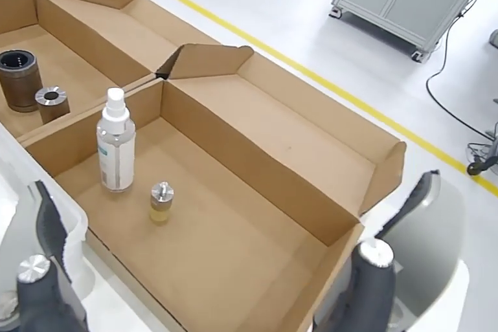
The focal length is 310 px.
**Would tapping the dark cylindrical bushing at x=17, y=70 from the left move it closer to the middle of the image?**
yes

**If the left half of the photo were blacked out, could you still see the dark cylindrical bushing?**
no

